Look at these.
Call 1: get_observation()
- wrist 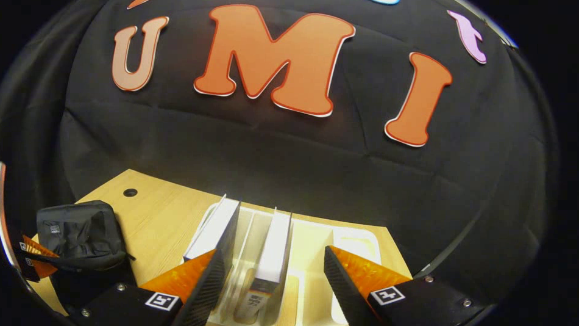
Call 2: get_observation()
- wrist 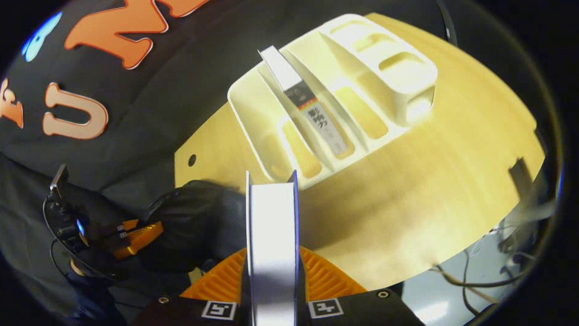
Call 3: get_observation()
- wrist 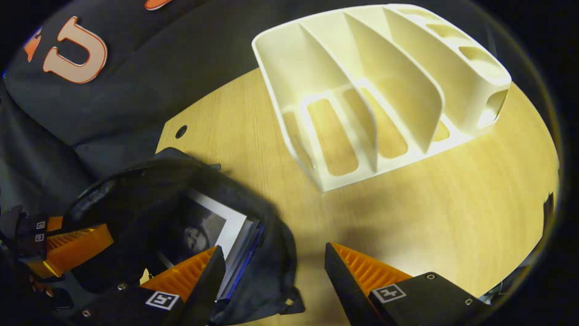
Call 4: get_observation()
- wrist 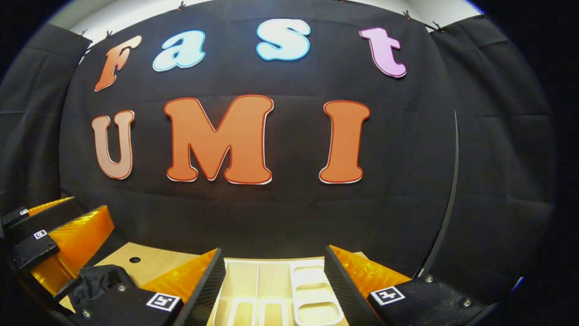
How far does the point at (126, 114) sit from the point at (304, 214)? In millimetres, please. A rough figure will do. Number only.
698
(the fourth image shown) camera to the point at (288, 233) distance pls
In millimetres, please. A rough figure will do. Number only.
567
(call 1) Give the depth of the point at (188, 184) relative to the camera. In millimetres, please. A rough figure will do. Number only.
634
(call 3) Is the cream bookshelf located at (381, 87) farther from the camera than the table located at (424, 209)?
yes
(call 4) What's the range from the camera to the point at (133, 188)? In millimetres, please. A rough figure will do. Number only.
507
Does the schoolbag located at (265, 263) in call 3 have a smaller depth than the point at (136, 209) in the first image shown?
yes
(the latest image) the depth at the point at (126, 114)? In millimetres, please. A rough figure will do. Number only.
461
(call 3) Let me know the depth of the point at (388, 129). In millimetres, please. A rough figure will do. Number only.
279
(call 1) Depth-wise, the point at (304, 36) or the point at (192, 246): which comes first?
point at (192, 246)
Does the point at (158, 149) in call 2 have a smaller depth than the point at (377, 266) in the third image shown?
no
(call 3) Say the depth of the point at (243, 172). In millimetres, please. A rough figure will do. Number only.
335
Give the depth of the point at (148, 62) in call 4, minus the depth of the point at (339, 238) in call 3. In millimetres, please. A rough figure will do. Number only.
209
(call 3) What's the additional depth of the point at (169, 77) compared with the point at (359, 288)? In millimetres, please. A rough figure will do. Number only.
320
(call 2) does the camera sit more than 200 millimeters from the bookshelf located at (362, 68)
yes
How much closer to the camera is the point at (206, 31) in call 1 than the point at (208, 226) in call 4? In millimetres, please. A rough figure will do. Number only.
179
